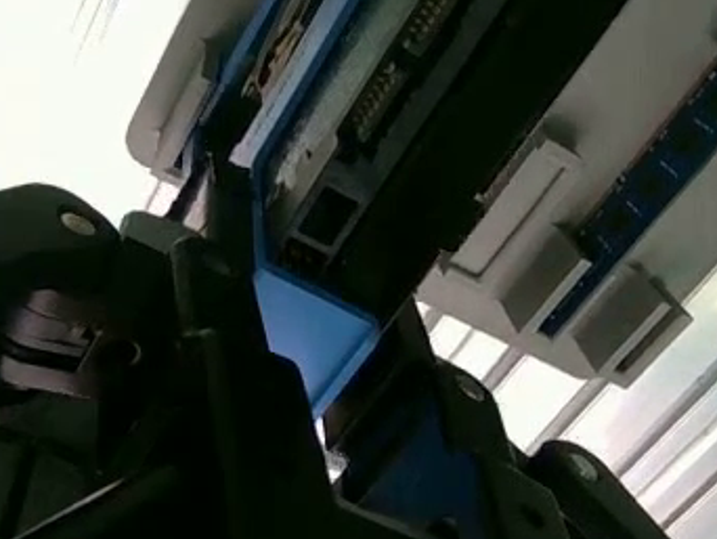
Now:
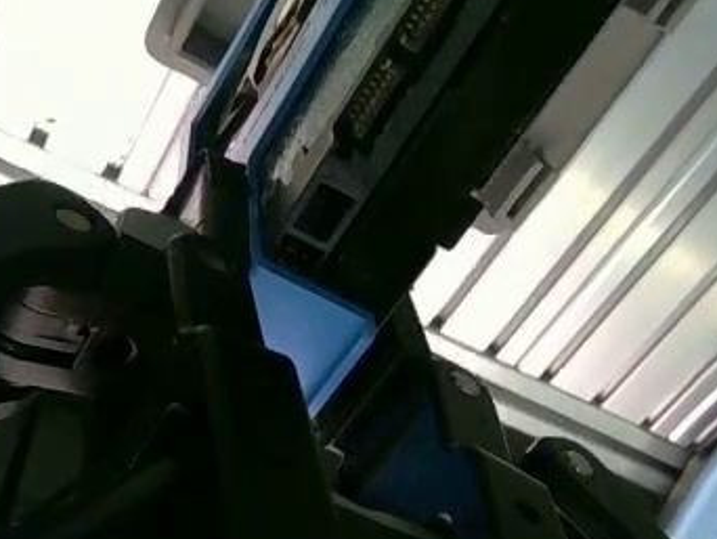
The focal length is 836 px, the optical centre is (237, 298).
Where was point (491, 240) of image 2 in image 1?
[583, 383]
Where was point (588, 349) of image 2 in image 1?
[696, 510]
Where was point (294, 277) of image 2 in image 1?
moved
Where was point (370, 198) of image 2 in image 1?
moved
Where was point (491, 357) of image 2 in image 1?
hidden
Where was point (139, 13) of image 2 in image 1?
[121, 99]
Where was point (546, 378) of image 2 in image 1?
out of view
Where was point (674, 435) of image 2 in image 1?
out of view
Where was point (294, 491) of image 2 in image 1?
on the gripper
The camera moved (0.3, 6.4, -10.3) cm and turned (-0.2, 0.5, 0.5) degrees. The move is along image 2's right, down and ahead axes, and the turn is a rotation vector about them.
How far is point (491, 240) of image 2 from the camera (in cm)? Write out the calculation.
Match in image 1: (583, 383)
Lens distortion: small
Corrected for the turn = (583, 383) rotated by (0.2, -0.5, -0.5) degrees = (575, 377)
Shift in y = 377 - 240 = 137 px
Pixels from centre = 377 - 298 = 79 px
Depth = (focal length × move down - pixels from centre × move ahead) / shift = (836 × 6.4 - 79 × (-10.3)) / 137 = (5350.4 - (-813.7)) / 137 = 6164.1 / 137 = 45.0 cm
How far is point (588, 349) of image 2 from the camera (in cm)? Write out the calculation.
Match in image 1: (696, 510)
Lens distortion: small
Corrected for the turn = (696, 510) rotated by (0.2, -0.5, -0.5) degrees = (688, 502)
Shift in y = 502 - 349 = 153 px
Pixels from centre = 502 - 298 = 204 px
Depth = (focal length × move down - pixels from centre × move ahead) / shift = (836 × 6.4 - 204 × (-10.3)) / 153 = (5350.4 - (-2101.2)) / 153 = 7451.6 / 153 = 48.7 cm
